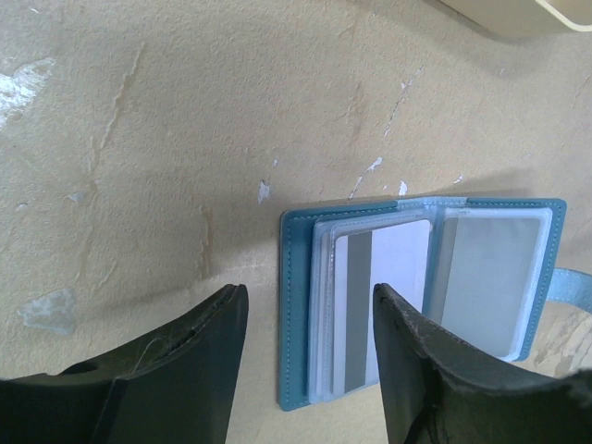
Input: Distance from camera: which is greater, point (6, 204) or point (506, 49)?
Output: point (506, 49)
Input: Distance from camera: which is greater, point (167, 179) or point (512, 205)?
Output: point (512, 205)
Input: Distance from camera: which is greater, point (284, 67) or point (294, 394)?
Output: point (294, 394)
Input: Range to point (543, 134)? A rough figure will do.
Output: roughly 9 inches
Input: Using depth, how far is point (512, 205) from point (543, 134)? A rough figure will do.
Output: roughly 2 inches
